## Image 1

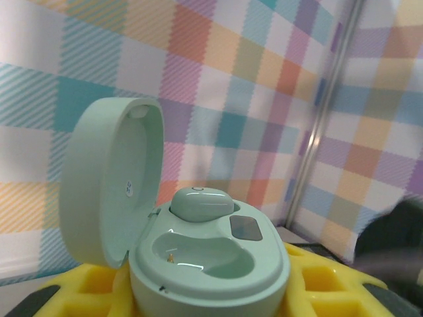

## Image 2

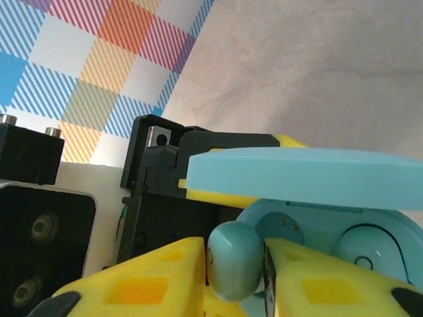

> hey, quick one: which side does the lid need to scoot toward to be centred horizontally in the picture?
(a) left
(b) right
(a) left
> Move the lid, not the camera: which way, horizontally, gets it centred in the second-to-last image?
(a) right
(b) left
(a) right
